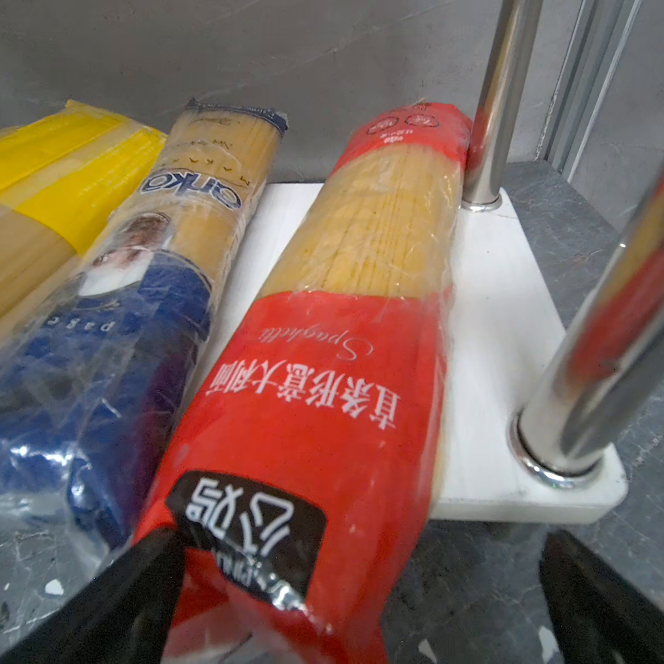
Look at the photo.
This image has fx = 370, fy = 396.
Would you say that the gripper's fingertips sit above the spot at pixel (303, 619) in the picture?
yes
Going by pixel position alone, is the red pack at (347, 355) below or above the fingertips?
above
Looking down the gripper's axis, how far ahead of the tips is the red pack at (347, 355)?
roughly 0.027 m
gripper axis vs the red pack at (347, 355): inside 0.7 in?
no
